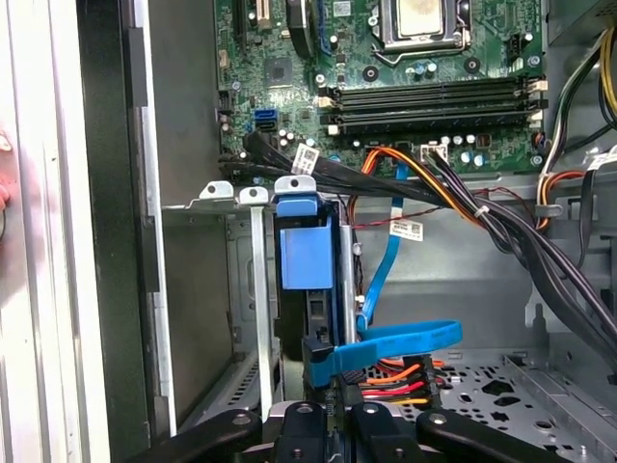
Q1. Of the disk near (307,258) and the point at (486,148), which one is farther from the camera? Answer in a sentence.
A1. In this photo, of the point at (486,148) and the disk near (307,258), the more distant one is the point at (486,148).

Q2. How far does the point at (486,148) sit from the disk near (307,258)? Answer in a sentence.
A2. The straight-line distance between the disk near (307,258) and the point at (486,148) is 194 mm.

Q3. Is the distance from the camera to the point at (189,340) smaller than the distance from the camera to the point at (369,56)? Answer yes or no.
A3. Yes.

Q4. how far away is the point at (123,48) from the camera in this shot
Answer in a sentence.
A4. The depth at the point at (123,48) is 152 mm.

